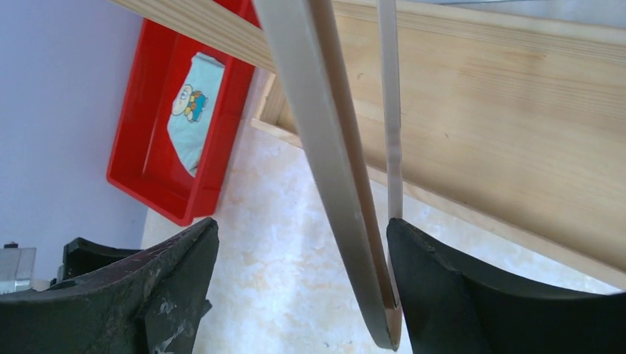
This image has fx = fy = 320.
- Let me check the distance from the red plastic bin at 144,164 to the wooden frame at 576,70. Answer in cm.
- About 80.9 centimeters apart.
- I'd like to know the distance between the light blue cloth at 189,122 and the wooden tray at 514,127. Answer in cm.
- 57.0 centimeters or so.
